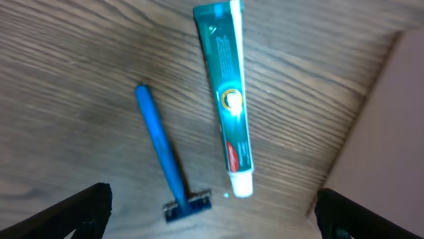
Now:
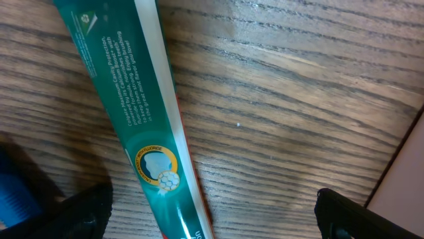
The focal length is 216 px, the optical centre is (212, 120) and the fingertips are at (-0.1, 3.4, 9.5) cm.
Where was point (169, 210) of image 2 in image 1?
[234, 124]
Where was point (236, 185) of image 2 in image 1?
[263, 129]
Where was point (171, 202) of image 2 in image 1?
[236, 119]
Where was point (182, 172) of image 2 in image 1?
[243, 105]
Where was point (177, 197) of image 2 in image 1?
[240, 117]
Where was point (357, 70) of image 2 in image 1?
[331, 69]
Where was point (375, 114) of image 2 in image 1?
[341, 96]
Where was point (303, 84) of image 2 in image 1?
[303, 73]
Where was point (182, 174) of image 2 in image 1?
[243, 106]
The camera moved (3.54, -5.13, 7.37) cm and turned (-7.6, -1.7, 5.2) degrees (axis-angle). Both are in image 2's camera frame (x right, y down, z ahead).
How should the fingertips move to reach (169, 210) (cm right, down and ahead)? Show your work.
In image 1: (234, 124)
Lens distortion: small
With the camera's turn undone = (234, 124) rotated by (7.6, 1.7, -5.2) degrees = (240, 93)
Shift in y = 93 - 210 = -117 px
Pixels from centre = 93 - 120 = -27 px
Depth = (focal length · move down - pixels from centre · move ahead) / shift = (216 · (-5.13) - (-27) · 7.37) / (-117) = (-1108.08 - (-198.99)) / (-117) = -909.09 / (-117) = 7.8 cm
Right of the camera = (x - centre x) · depth / focal length = (169 - 212) · 7.8 / 216 = -1.6 cm
Down from the camera = (y - centre y) · depth / focal length = (210 - 120) · 7.8 / 216 = 3.2 cm
Offset = (right, down, depth) - fingertips = (-1.6, 3.2, 7.8) - (-0.1, 3.4, 9.5) = (-1.5, -0.2, -1.7) cm
Between the fingers? yes
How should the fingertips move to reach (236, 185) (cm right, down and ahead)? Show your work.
In image 1: (263, 129)
Lens distortion: small
With the camera's turn undone = (263, 129) rotated by (7.6, 1.7, -5.2) degrees = (269, 95)
Shift in y = 95 - 185 = -90 px
Pixels from centre = 95 - 120 = -25 px
Depth = (focal length · move down - pixels from centre · move ahead) / shift = (216 · (-5.13) - (-25) · 7.37) / (-90) = (-1108.08 - (-184.25)) / (-90) = -923.83 / (-90) = 10.3 cm
Right of the camera = (x - centre x) · depth / focal length = (236 - 212) · 10.3 / 216 = 1.1 cm
Down from the camera = (y - centre y) · depth / focal length = (185 - 120) · 10.3 / 216 = 3.1 cm
Offset = (right, down, depth) - fingertips = (1.1, 3.1, 10.3) - (-0.1, 3.4, 9.5) = (1.2, -0.3, 0.8) cm
Between the fingers? maybe
